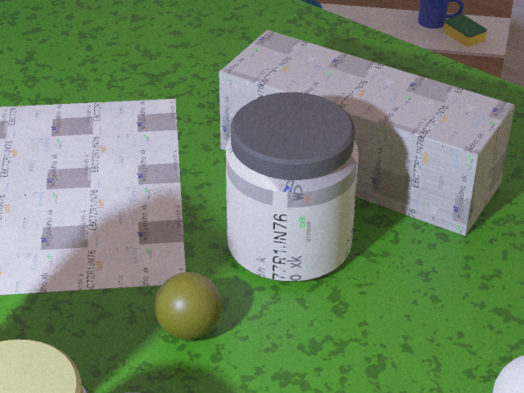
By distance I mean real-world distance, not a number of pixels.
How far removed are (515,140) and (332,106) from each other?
0.20 m

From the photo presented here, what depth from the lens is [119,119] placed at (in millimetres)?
841

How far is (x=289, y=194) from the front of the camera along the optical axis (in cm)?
65.2

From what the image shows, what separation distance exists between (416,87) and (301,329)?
194 millimetres

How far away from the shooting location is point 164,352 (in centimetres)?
65.5

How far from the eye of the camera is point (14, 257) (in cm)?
71.9

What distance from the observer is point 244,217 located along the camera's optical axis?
2.225ft

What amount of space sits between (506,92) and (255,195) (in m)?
0.30

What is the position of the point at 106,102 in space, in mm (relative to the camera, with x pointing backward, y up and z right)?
(-859, 73, -121)

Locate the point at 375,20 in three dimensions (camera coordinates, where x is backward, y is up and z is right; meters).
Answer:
(-2.661, 0.421, 0.272)

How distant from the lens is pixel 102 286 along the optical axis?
0.70 metres

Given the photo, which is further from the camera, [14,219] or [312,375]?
[14,219]

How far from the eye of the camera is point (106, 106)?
0.86m

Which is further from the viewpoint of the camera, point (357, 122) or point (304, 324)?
point (357, 122)

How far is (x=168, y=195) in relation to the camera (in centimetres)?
77.0

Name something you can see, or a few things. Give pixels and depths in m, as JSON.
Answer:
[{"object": "jar", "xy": [291, 186], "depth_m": 0.651}]

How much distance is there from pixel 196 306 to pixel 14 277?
137 millimetres

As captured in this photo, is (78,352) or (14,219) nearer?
(78,352)
